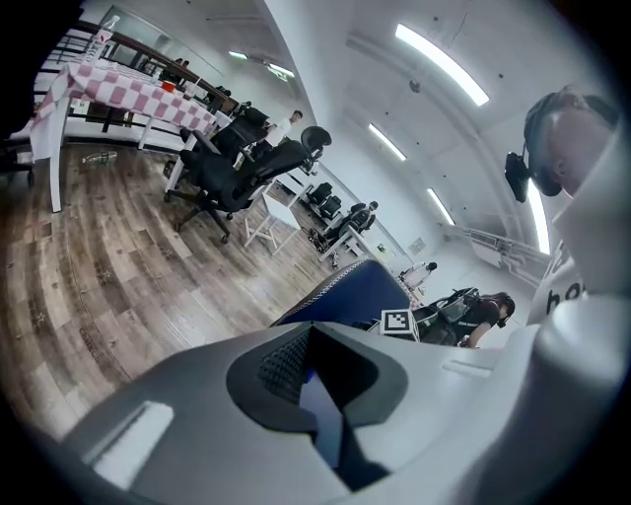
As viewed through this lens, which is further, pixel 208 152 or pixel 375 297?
pixel 208 152

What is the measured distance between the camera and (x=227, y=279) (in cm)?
95.2

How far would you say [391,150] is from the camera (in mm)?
3716

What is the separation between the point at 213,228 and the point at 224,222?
0.607 ft

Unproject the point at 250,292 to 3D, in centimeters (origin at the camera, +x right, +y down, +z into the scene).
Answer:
(-44.5, 32.1, 103.3)

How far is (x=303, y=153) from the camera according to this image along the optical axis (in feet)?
2.67

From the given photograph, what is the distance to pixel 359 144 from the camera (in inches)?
162.29

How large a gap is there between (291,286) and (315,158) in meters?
1.15

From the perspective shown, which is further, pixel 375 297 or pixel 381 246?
pixel 381 246

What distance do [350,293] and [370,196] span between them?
16.227ft

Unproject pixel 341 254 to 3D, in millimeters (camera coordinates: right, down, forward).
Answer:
(804, 151, 3853)

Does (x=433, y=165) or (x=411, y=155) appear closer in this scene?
(x=433, y=165)

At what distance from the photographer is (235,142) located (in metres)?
1.19

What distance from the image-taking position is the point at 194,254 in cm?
86.6

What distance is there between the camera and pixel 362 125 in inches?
148.56

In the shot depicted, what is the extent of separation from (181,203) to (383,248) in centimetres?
235.7

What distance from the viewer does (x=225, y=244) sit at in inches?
45.86
